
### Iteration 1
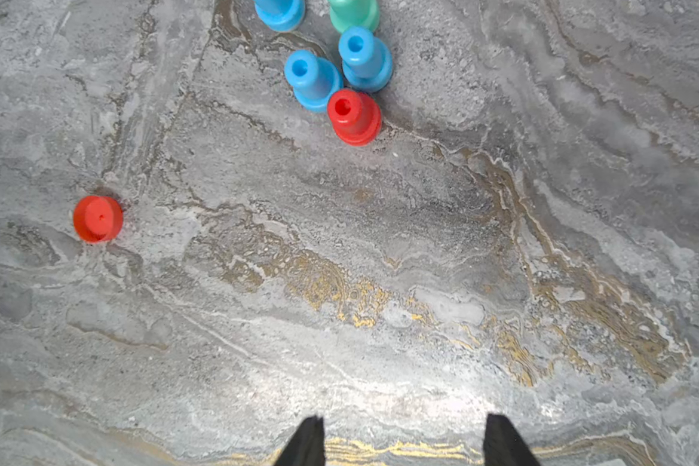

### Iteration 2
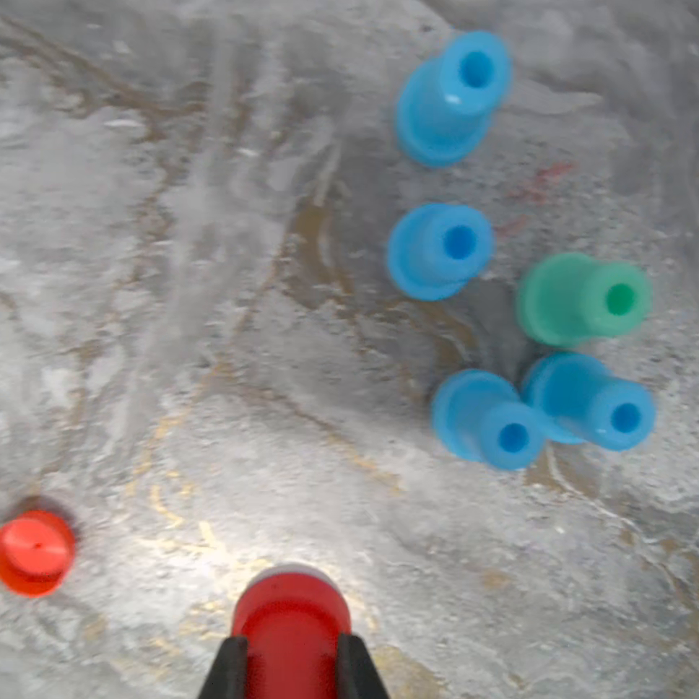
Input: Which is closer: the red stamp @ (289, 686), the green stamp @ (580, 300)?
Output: the red stamp
